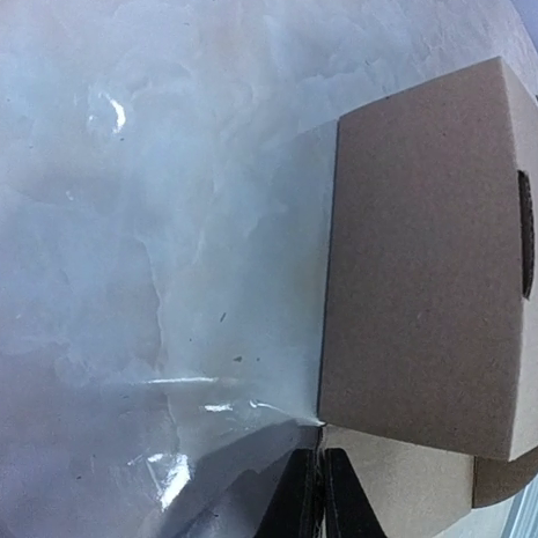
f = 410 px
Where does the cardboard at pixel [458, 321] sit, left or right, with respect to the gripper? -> right
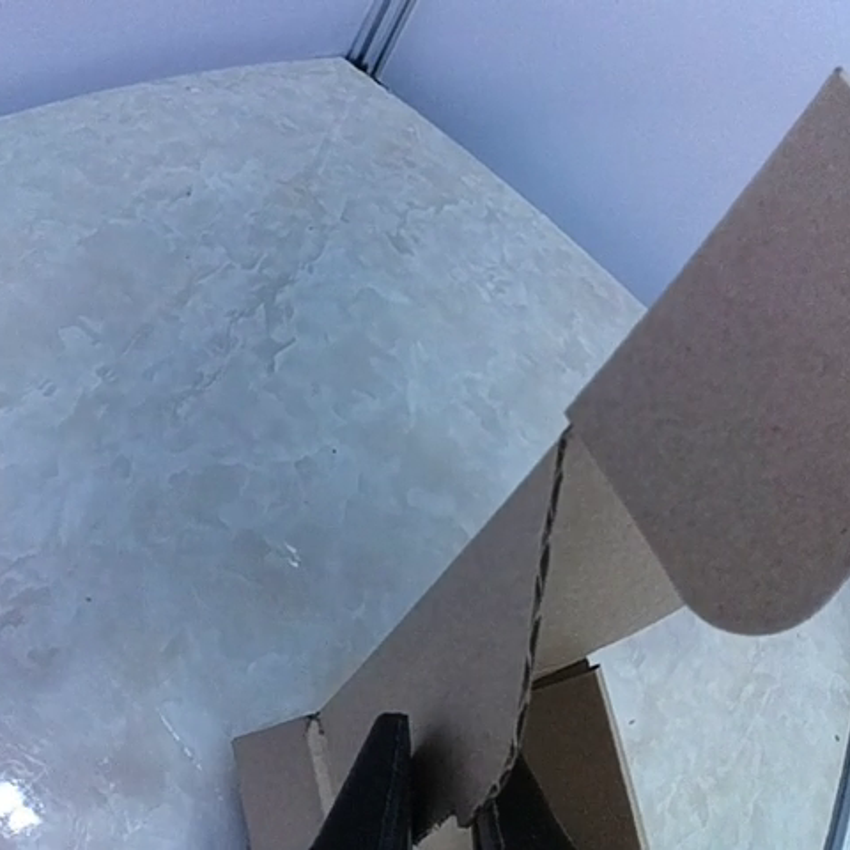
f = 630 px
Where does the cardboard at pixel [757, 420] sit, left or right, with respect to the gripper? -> right
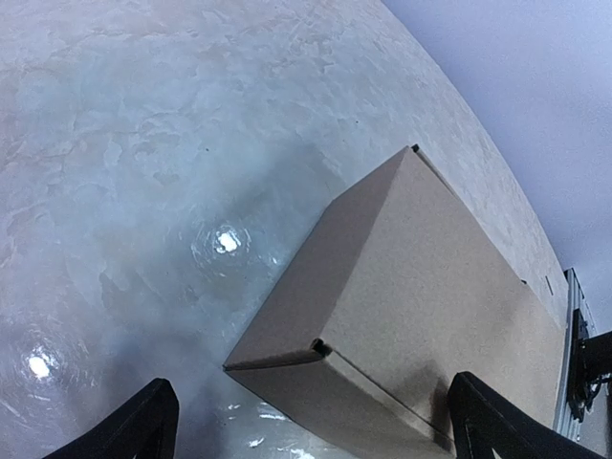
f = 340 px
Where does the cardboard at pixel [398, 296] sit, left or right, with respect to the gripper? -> right
